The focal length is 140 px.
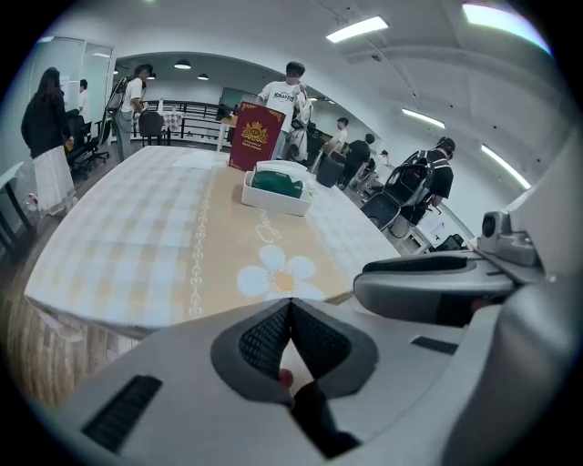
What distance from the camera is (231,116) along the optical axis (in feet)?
6.895

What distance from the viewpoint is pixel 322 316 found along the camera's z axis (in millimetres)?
74

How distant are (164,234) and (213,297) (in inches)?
6.57

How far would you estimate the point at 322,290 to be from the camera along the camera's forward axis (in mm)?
276

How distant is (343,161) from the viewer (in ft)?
2.495

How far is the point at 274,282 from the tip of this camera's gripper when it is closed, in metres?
0.151

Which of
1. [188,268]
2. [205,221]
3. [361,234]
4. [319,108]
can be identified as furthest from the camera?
[319,108]

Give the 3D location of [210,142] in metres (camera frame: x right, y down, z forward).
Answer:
(-1.998, -2.269, 2.795)

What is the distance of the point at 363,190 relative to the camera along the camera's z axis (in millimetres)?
4116

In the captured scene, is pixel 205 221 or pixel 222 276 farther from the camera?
pixel 205 221

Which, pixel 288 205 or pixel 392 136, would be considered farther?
pixel 392 136

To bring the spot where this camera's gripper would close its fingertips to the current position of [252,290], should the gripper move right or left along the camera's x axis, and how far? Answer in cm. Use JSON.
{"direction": "left", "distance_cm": 7.3}

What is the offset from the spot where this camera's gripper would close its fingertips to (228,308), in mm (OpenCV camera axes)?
(-104, 64, 75)

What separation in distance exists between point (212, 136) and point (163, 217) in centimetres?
392.4

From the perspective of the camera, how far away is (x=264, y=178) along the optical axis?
1.205 ft

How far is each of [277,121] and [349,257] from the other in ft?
1.757

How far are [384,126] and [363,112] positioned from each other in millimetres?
1021

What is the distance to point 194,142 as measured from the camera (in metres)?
2.615

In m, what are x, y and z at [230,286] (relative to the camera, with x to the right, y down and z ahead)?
(-0.101, 0.090, 0.212)

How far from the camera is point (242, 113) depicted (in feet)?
1.333

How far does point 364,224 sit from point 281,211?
46.4cm

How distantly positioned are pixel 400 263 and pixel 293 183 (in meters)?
0.364

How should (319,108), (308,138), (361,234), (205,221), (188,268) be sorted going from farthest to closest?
(319,108) > (308,138) > (361,234) > (205,221) > (188,268)

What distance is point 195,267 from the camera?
207mm

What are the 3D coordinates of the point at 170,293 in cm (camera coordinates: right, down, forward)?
(-18.2, 9.3, 15.9)

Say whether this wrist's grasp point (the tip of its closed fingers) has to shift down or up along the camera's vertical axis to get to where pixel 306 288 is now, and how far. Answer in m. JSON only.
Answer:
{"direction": "down", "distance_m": 0.059}
